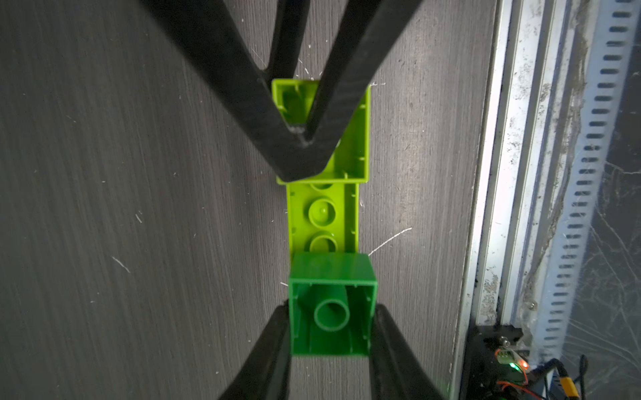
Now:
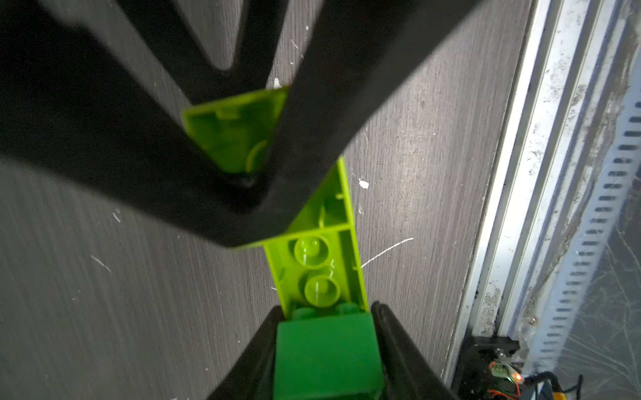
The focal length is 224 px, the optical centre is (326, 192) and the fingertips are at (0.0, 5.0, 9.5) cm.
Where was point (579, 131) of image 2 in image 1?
[550, 123]
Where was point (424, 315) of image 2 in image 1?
[427, 306]
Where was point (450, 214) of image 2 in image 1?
[443, 204]
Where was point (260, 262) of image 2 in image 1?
[270, 257]
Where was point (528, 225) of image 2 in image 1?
[516, 212]
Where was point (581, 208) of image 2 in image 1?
[562, 193]
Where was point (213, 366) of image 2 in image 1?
[224, 369]
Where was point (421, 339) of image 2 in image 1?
[427, 331]
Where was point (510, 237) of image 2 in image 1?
[501, 224]
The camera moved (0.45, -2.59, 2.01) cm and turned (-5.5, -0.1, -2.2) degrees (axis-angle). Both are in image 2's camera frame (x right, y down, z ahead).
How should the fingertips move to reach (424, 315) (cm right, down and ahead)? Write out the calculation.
Same point in image 1: (427, 306)
Lens distortion: small
With the camera's turn undone = (427, 306) rotated by (5.5, 0.1, 2.2) degrees = (419, 284)
Parallax in y = 284 - 315 = -31 px
Pixels from centre = 284 - 192 = 92 px
Depth = (focal length * move down - pixels from centre * move ahead) / parallax = (224 * (-2.59) - 92 * 2.01) / (-31) = (-580.16 - 184.92) / (-31) = -765.08 / (-31) = 24.7 cm
Right of the camera ~ 10.8 cm
Down from the camera ~ 12.7 cm
Offset = (right, down, depth) - fingertips = (10.8, 12.7, 24.7) - (0.0, 5.0, 9.5) = (10.8, 7.7, 15.2) cm
Would the fingertips close on that exact spot? no
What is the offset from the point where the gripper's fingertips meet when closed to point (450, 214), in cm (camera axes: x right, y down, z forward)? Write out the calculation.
Same point in image 1: (443, 204)
Lens distortion: small
With the camera's turn undone = (443, 204) rotated by (5.5, 0.1, 2.2) degrees = (443, 187)
Parallax in y = 187 - 214 = -27 px
Pixels from centre = 187 - 192 = -5 px
Depth = (focal length * move down - pixels from centre * move ahead) / parallax = (224 * (-2.59) - (-5) * 2.01) / (-27) = (-580.16 - (-10.05)) / (-27) = -570.11 / (-27) = 21.1 cm
Right of the camera ~ 11.7 cm
Down from the camera ~ 1.9 cm
Offset = (right, down, depth) - fingertips = (11.7, 1.9, 21.1) - (0.0, 5.0, 9.5) = (11.7, -3.1, 11.6) cm
Would the fingertips close on that exact spot? no
